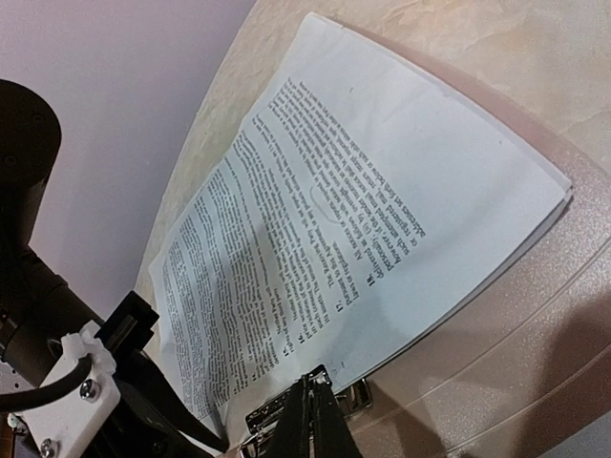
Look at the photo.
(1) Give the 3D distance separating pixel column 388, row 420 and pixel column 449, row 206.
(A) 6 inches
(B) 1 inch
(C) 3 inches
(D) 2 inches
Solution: C
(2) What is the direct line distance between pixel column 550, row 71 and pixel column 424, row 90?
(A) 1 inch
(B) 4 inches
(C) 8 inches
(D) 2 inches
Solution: D
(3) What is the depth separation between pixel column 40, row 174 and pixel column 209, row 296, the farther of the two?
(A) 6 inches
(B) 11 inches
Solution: A
